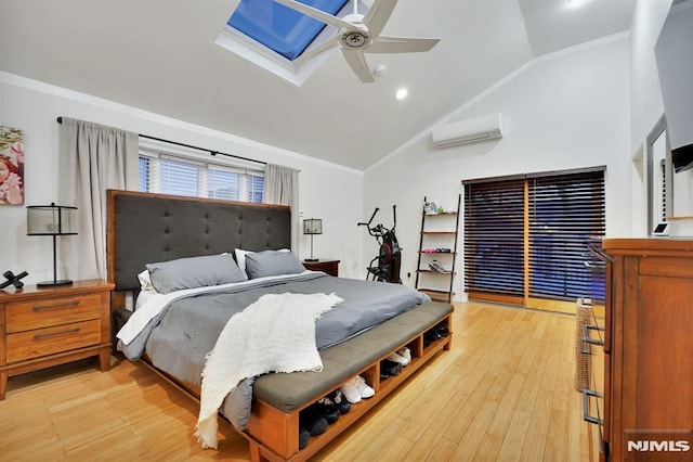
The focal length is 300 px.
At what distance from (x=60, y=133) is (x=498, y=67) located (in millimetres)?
4968

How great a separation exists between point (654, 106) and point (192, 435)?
400 centimetres

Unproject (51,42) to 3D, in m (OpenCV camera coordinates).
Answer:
(-2.18, -1.39, 2.21)

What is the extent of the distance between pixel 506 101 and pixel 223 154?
401 centimetres

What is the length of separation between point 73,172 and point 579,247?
5540mm

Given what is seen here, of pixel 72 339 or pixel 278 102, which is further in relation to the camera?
pixel 278 102

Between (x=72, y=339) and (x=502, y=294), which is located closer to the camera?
(x=72, y=339)

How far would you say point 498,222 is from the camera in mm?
4465

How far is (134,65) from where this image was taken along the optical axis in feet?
8.34

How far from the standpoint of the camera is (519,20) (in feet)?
11.1

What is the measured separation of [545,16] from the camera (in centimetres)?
338

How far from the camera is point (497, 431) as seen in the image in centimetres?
167

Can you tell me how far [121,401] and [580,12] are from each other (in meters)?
5.53

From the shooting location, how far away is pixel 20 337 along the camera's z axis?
1978 mm

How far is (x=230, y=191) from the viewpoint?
12.7 feet

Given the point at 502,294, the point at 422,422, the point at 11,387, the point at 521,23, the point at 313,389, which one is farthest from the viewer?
the point at 502,294

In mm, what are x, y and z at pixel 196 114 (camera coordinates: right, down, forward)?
(-1634, -1268, 3260)

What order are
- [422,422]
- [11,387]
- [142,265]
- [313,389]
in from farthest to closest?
[142,265], [11,387], [422,422], [313,389]

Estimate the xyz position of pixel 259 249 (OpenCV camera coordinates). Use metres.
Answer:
(-1.11, 0.24, 3.82)

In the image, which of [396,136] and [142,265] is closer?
[142,265]

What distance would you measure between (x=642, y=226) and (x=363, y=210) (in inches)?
155

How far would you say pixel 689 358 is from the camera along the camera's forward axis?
2.37 ft

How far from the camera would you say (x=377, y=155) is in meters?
5.46
